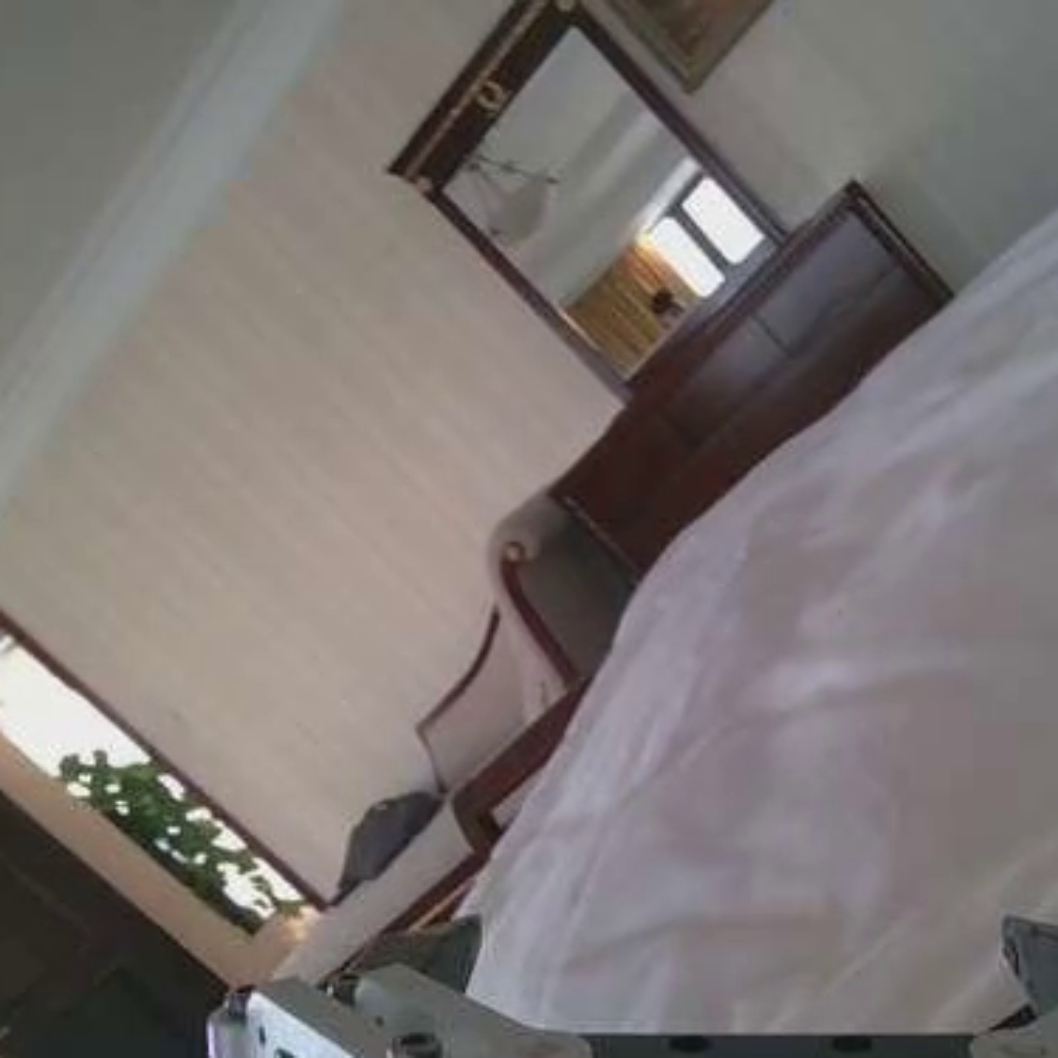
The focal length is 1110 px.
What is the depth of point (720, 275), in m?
3.268
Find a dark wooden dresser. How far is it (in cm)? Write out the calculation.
Position in the image: (844, 289)
Endpoints: (584, 521), (902, 241)
Apparent span = sqrt((902 - 584)^2 + (521 - 241)^2) = 424 px
True span: about 113.1 cm
Distance = focal length * true span / apparent span = 1110 * 113.1 / 424 = 296.1 cm
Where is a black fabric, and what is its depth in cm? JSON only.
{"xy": [399, 819], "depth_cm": 367.8}
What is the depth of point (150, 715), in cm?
425.4
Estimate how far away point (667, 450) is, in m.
3.069
